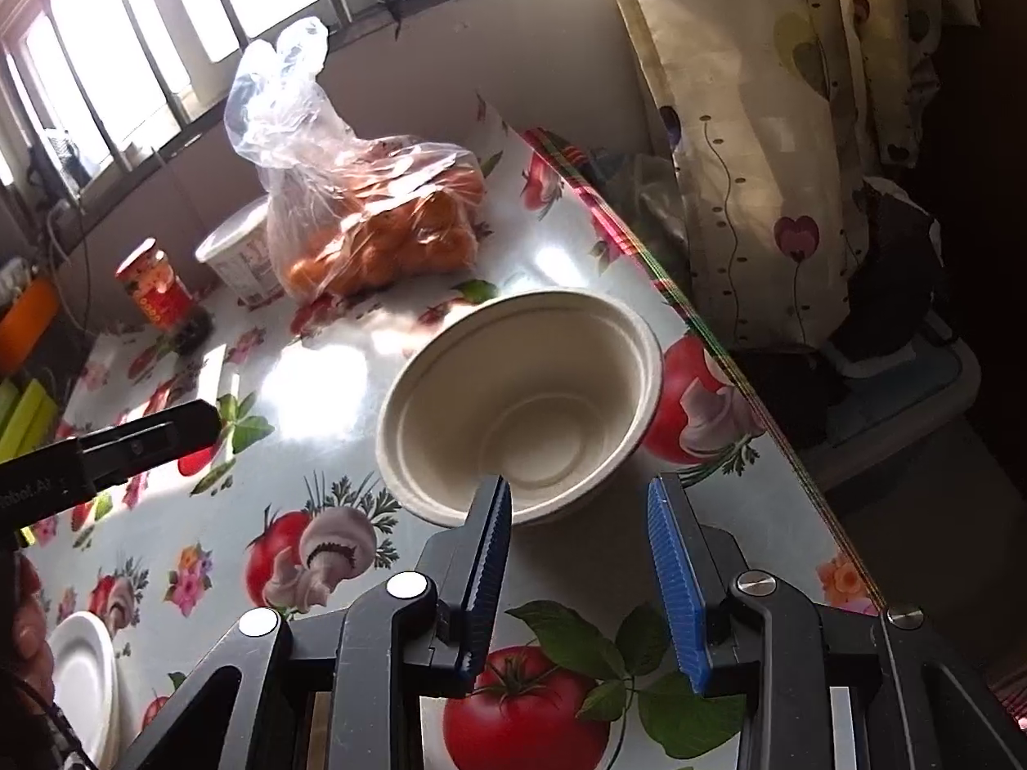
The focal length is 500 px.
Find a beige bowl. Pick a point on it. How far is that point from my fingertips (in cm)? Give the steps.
Where the fingertips would meet: pixel (579, 495), depth ~ 12.9 cm
Beige bowl: pixel (541, 387), depth ~ 26.3 cm
Forward = object depth - fingertip depth = 26.3 - 12.9 = 13.4 cm
Right of the fingertips ~ -1.9 cm
Down from the fingertips ~ -2.1 cm
Distance = sqrt(forward**2 + right**2 + down**2) = sqrt(13.4**2 + (-1.9)**2 + (-2.1)**2) = 13.7 cm
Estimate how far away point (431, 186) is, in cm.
37.5
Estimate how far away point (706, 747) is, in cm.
13.4
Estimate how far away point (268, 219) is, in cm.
39.0
